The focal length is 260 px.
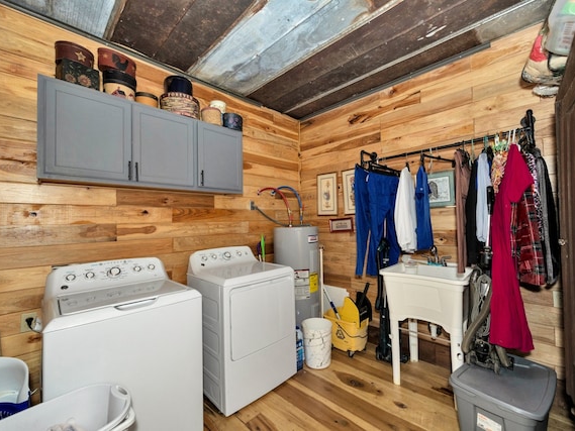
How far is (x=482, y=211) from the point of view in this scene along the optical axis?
167 centimetres

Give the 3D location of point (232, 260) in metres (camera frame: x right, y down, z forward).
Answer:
(-0.47, 0.40, 2.32)

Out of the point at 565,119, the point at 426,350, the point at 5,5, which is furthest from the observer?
the point at 426,350

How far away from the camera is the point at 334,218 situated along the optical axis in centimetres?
286

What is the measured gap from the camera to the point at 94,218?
1.82 meters

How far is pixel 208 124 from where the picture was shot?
6.90ft

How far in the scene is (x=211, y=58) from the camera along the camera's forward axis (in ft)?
6.71

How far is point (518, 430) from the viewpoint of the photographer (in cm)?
116

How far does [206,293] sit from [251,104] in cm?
192

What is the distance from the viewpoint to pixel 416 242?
206 cm

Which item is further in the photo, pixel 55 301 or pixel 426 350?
pixel 426 350

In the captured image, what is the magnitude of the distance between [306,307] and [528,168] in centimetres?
197

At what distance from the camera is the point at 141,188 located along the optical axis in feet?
6.54

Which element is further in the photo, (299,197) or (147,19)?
(299,197)

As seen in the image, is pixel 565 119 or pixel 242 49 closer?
pixel 565 119

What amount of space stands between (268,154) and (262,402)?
2220mm

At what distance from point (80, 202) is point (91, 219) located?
126 mm

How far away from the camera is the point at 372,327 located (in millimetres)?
2553

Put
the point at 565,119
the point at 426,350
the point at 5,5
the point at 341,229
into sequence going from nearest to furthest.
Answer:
the point at 565,119, the point at 5,5, the point at 426,350, the point at 341,229

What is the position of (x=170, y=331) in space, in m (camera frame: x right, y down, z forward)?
(-0.62, 0.62, 1.42)

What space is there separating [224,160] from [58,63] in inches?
43.9

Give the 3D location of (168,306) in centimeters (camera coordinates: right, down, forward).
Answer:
(-63, 48, 142)

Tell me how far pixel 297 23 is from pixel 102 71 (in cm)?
131
